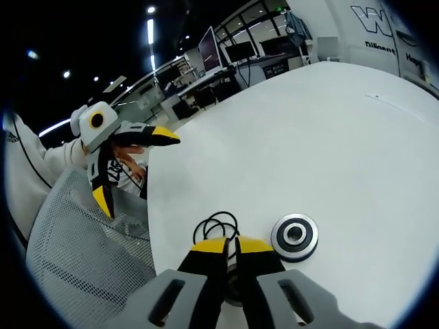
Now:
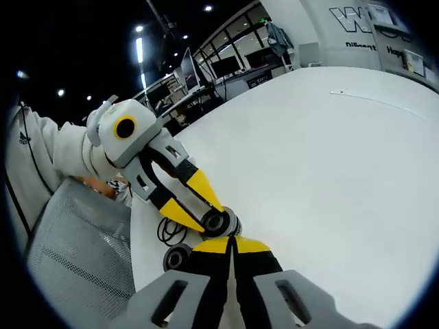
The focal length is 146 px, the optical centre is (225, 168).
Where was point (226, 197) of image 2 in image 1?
[287, 199]
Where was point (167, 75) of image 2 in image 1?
[177, 57]
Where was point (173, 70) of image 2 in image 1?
[184, 53]
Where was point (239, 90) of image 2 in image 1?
[253, 76]
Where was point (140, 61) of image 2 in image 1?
[150, 42]
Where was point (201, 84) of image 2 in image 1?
[223, 65]
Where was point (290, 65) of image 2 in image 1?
[307, 56]
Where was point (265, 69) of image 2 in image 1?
[282, 58]
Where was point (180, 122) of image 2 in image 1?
[190, 104]
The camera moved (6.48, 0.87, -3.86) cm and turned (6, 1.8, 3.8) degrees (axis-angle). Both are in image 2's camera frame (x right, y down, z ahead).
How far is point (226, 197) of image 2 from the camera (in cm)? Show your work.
Same point in image 1: (287, 199)
Lens distortion: too large to triangulate
Depth ~ 18.3 cm
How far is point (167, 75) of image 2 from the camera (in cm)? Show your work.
Same point in image 1: (177, 57)
Lens distortion: too large to triangulate
Depth ~ 462.6 cm
